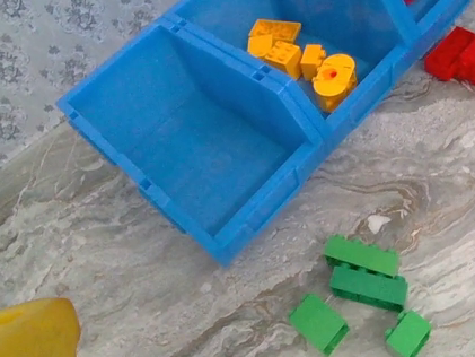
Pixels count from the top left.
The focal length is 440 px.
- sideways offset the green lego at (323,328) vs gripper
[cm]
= 2.4 to the right
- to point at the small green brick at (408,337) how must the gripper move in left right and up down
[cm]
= 8.6 to the right, 19.3 down
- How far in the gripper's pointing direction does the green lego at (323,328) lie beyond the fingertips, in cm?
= 19.6
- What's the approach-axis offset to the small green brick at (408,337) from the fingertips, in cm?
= 17.0
